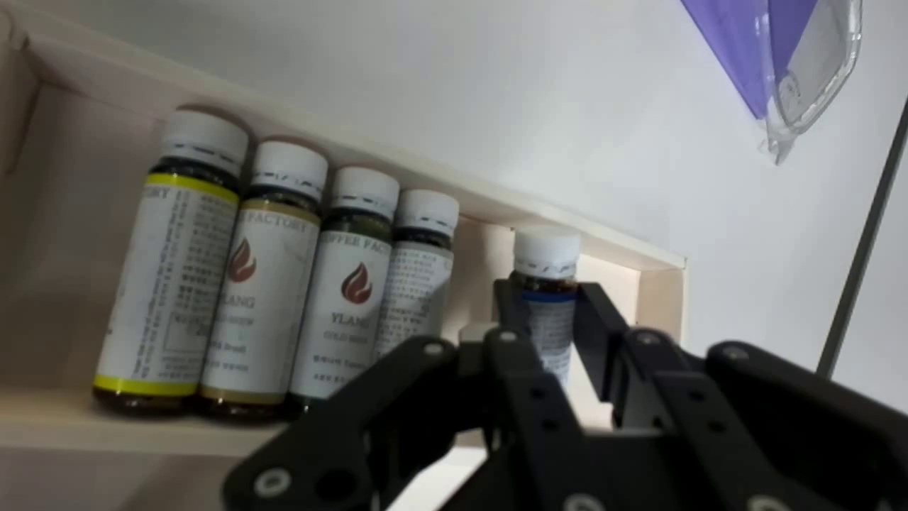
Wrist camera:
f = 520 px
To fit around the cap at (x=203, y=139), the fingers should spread 0.5 in.
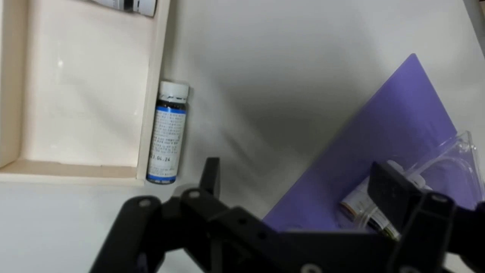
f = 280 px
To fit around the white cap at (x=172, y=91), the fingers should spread 0.6 in.
